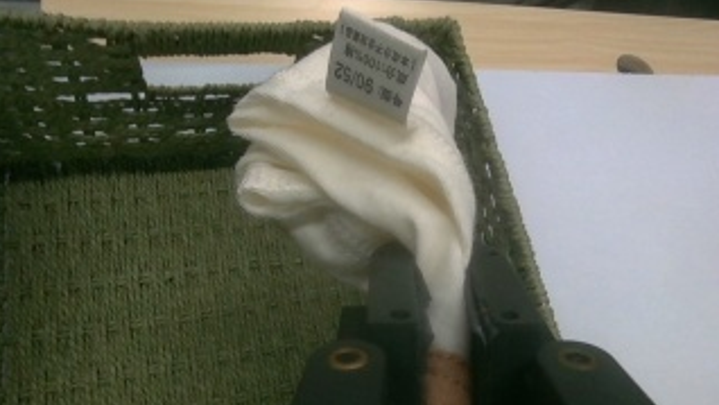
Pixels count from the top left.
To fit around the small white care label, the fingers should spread eighteen millimetres.
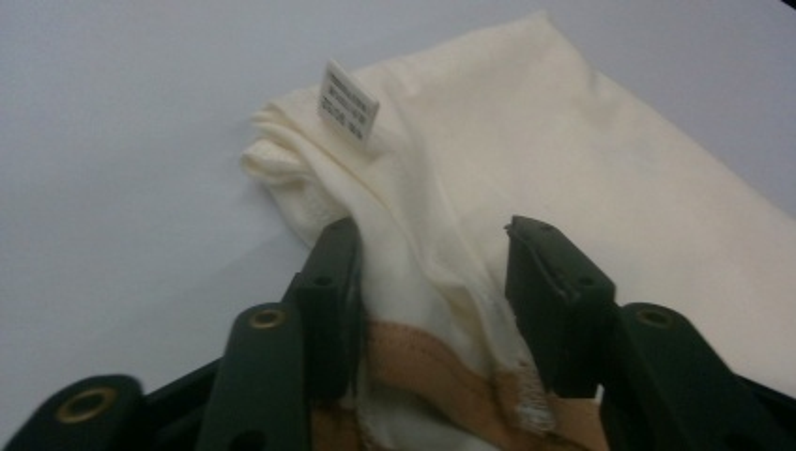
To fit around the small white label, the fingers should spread fifteen millimetres.
